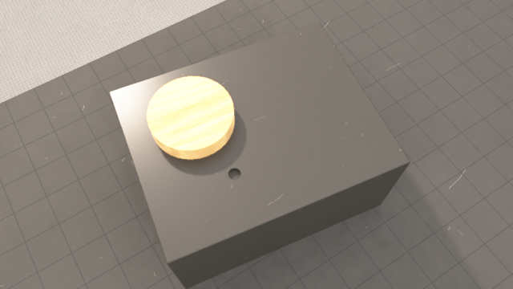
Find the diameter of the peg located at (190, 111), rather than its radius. Approx. 4.8 centimeters.
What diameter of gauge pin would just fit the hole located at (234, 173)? Approx. 0.7 centimeters.
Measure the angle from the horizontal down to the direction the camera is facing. Approx. 62 deg.
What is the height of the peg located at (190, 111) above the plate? Approx. 1.1 centimeters.
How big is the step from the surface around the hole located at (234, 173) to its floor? Approx. 0.3 centimeters.
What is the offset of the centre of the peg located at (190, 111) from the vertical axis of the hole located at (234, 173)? Approx. 4.1 centimeters.
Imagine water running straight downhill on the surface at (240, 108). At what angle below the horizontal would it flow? Approx. 0 deg.
